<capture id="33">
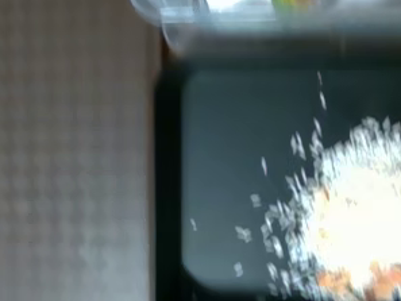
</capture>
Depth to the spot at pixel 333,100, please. 290 millimeters
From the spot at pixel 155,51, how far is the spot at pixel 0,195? 163 millimeters
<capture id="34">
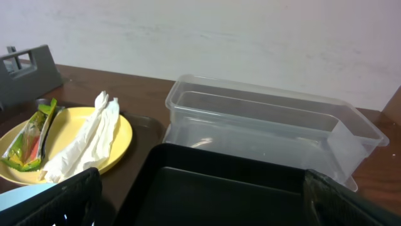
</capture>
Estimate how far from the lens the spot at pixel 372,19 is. 500 millimeters
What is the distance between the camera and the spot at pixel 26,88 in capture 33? 326 millimeters
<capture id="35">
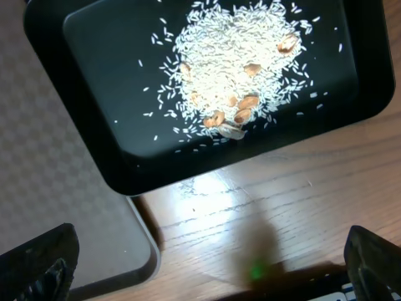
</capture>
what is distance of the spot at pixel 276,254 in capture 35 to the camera 330 millimeters
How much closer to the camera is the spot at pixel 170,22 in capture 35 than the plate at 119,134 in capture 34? 105 millimeters
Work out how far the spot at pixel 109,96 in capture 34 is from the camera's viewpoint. 488 millimeters
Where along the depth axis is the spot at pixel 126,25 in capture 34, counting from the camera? 547 millimeters
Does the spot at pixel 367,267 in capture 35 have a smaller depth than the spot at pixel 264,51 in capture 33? Yes
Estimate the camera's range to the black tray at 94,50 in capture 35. 259 millimeters
